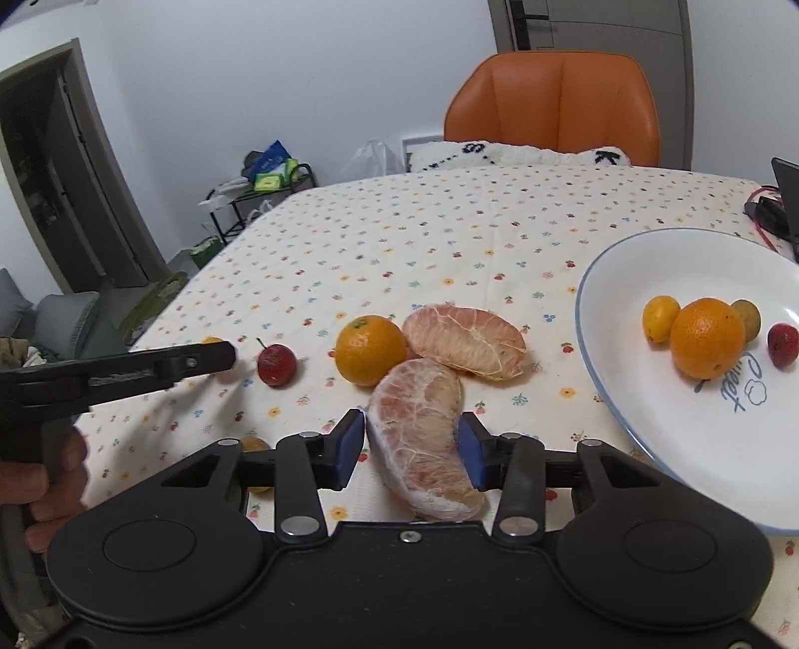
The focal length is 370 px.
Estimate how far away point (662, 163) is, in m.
1.31
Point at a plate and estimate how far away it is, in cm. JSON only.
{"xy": [694, 424], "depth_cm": 13.6}
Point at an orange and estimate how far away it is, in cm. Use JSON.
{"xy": [708, 334], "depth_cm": 13.3}
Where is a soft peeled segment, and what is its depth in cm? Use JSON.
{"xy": [414, 406], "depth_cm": 13.3}
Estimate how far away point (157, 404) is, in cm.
23.1
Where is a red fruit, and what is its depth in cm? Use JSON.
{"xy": [275, 359], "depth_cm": 21.5}
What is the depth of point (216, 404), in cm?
22.0
